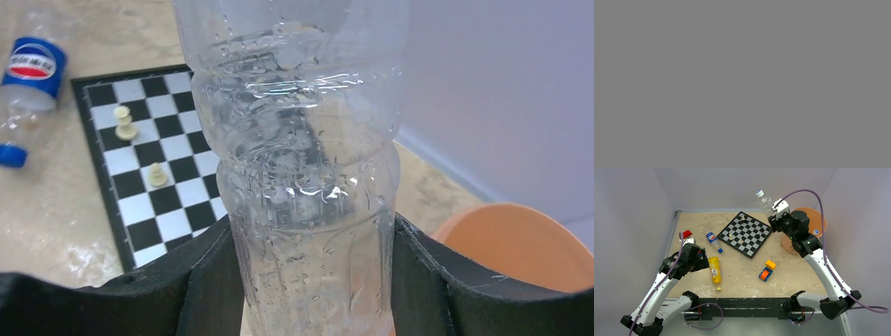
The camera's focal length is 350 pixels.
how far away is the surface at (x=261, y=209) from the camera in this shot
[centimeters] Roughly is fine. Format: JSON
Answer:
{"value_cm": 12}
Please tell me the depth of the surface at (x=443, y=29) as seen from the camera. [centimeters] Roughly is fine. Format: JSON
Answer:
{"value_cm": 48}
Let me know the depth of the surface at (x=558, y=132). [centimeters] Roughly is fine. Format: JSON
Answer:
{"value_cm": 50}
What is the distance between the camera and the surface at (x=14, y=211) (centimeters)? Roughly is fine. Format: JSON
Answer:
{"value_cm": 44}
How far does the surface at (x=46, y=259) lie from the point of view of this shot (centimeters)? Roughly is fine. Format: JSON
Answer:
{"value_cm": 43}
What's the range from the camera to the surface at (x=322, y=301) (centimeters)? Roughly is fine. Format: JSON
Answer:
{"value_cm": 13}
